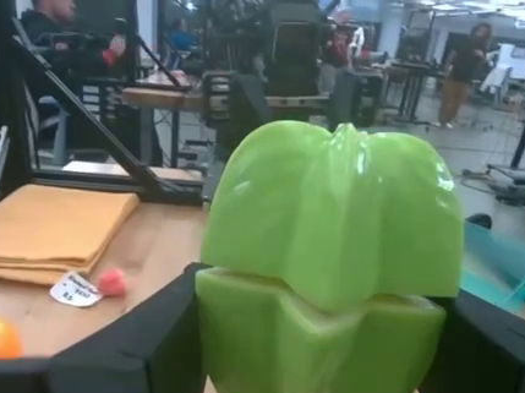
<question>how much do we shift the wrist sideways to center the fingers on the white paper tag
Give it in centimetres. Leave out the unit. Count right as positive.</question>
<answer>-20.7</answer>
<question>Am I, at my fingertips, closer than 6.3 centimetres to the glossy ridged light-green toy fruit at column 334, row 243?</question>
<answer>Yes</answer>
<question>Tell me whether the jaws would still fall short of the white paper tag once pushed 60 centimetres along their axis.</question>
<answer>No</answer>
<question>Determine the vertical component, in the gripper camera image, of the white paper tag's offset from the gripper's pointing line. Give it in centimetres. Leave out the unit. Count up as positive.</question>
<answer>-16.6</answer>
